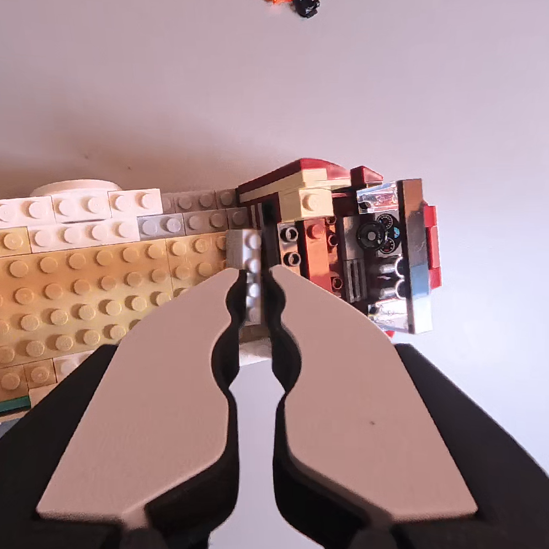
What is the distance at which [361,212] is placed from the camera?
153 mm

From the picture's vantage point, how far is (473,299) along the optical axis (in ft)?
0.78

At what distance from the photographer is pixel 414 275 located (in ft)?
0.47

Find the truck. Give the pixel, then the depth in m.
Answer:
[95,288], 0.137 m

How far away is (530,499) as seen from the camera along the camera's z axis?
2.56 inches

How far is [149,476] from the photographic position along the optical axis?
0.216 feet

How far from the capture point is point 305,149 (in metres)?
0.19

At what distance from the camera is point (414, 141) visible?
218mm

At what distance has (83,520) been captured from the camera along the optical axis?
0.06 metres

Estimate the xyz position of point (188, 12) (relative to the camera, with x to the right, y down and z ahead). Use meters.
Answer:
(-0.033, -0.096, 0.169)

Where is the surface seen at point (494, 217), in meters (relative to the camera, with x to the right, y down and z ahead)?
(0.116, -0.030, 0.243)
